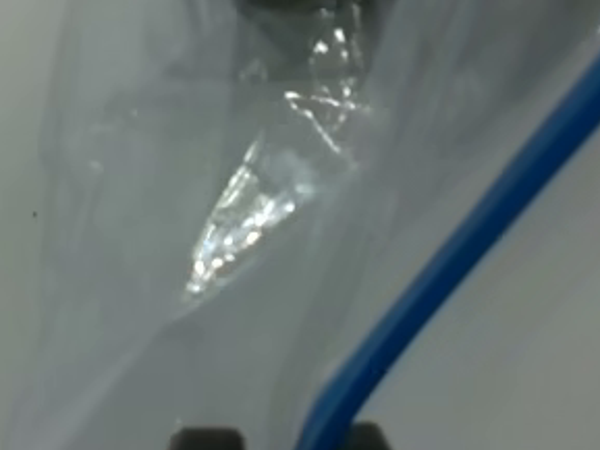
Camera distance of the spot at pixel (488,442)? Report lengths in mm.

Maybe 206 mm.

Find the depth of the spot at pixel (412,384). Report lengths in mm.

Somewhere near 213 mm.

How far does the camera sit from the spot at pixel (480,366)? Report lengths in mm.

It's about 206 mm away.

